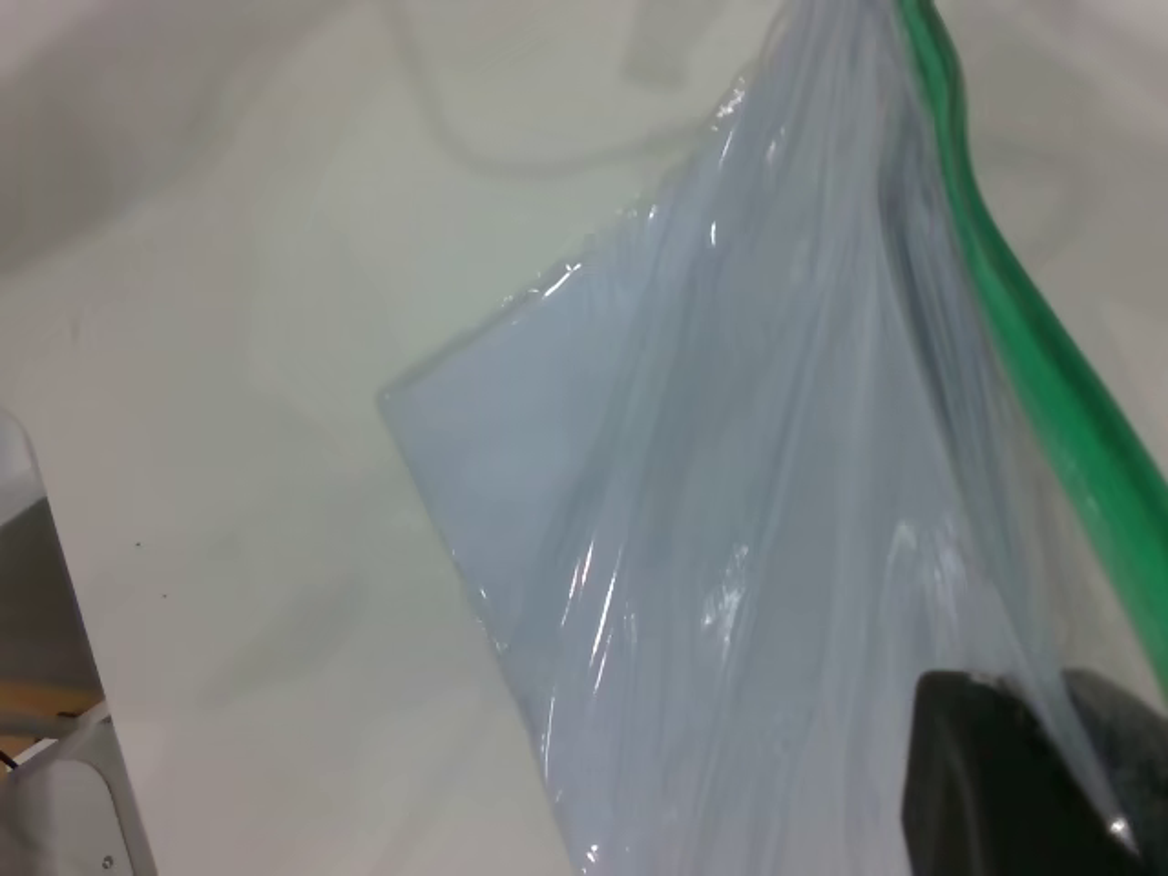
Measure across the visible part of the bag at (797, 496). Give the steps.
Real span ~ 19.9 cm
Opposite edges: (486, 627), (1092, 373)
Span in the image = sqrt((1092 - 486)**2 + (627 - 373)**2) = 657 px
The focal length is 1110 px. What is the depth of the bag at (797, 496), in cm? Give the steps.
Distance from the camera = focal length * real span / span in the image = 1110 * 19.9 / 657 = 33.6 cm
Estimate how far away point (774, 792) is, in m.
0.314
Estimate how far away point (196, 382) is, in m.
0.441
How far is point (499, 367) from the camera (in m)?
0.391
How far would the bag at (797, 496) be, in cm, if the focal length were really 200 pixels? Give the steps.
Distance from the camera = focal length * real span / span in the image = 200 * 19.9 / 657 = 6.1 cm
